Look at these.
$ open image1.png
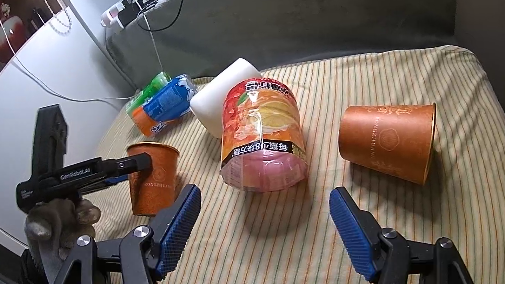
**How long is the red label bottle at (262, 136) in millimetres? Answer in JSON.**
{"value_mm": 116}

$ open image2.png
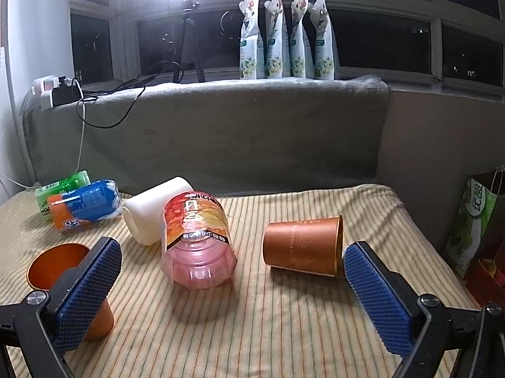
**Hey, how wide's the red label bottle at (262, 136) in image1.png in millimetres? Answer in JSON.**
{"value_mm": 75}

